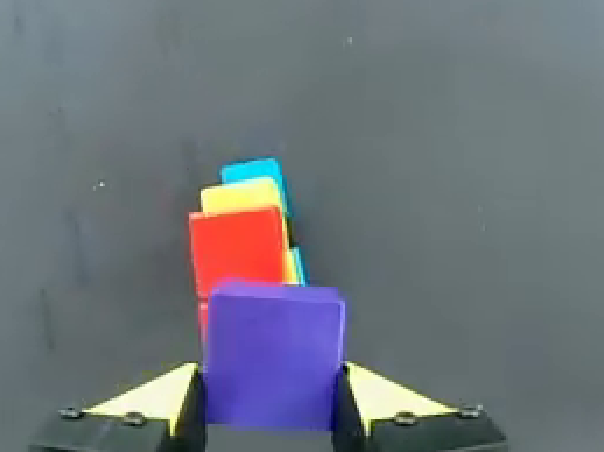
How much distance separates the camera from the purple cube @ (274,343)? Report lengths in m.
approx. 0.107m
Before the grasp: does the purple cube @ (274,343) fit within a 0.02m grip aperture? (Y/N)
N
